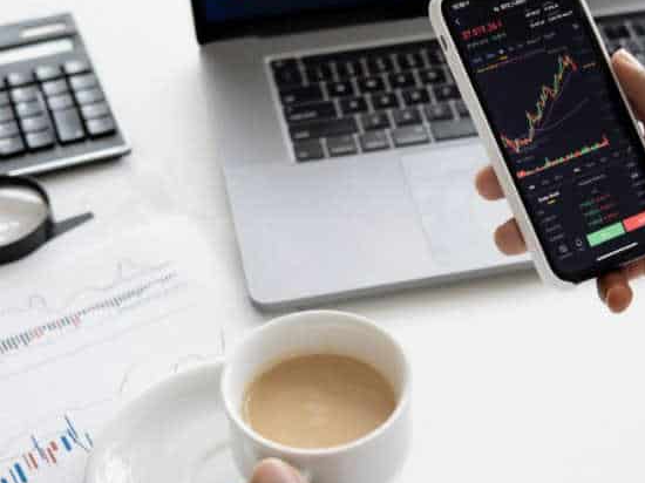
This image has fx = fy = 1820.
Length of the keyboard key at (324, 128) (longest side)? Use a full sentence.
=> Measured along its longest side, the keyboard key at (324, 128) is about 3.6 cm.
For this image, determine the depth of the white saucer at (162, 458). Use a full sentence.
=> The white saucer at (162, 458) has a depth from the camera of 78.3 cm.
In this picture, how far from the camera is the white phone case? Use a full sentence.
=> The distance from the camera to the white phone case is 84.6 cm.
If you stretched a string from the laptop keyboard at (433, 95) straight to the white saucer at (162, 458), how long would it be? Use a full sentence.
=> The direct distance between the laptop keyboard at (433, 95) and the white saucer at (162, 458) works out to 29.6 cm.
